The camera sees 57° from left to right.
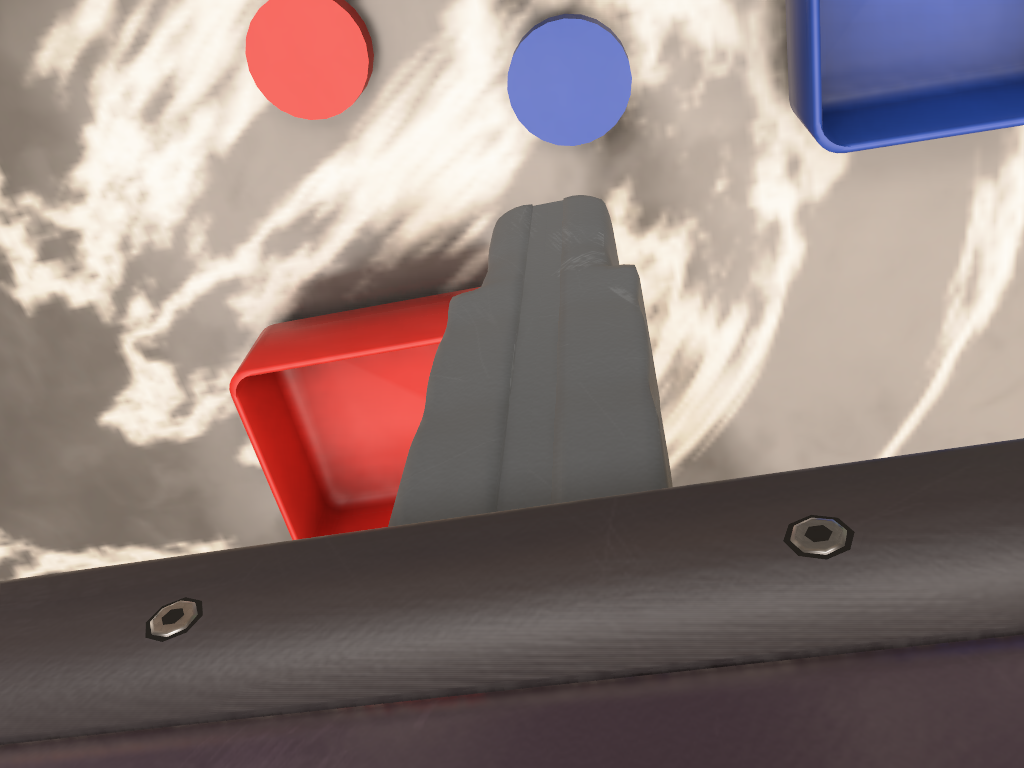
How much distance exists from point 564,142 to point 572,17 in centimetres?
4.3

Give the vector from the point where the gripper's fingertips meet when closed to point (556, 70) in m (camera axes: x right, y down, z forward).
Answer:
(0.006, -0.085, 0.146)

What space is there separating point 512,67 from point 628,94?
0.042m

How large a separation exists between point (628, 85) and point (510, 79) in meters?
0.042

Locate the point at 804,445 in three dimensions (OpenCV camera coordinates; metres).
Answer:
(0.129, 0.027, 0.413)

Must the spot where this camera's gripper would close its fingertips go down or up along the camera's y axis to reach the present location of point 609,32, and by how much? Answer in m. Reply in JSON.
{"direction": "up", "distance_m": 0.096}

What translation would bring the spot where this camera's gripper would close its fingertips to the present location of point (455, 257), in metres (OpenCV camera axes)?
(-0.032, -0.026, 0.194)

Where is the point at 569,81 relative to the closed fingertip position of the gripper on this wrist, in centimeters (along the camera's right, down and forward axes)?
(1.1, -8.2, 14.7)

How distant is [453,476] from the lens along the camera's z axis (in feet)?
0.338

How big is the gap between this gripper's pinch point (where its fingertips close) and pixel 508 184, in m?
0.186

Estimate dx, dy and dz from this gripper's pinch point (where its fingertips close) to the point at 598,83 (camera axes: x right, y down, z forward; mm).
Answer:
(21, -81, 147)

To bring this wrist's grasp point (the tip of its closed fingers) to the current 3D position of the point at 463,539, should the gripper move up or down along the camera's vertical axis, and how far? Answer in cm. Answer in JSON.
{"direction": "down", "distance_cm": 3.7}

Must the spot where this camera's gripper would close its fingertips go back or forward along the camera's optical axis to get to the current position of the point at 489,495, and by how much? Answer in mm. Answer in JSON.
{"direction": "back", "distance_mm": 85}

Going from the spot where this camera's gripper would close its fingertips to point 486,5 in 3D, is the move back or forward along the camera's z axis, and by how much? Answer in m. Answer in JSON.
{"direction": "forward", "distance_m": 0.146}

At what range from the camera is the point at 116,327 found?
15.90 inches

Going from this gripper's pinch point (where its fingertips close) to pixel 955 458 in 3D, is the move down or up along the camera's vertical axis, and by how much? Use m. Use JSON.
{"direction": "down", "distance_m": 0.030}

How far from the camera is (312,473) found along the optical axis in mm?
426

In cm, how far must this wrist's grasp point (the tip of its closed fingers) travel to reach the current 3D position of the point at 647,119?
18.2

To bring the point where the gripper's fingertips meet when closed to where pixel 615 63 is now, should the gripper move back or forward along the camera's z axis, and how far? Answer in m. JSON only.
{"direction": "forward", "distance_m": 0.143}

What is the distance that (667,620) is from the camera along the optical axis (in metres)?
0.064
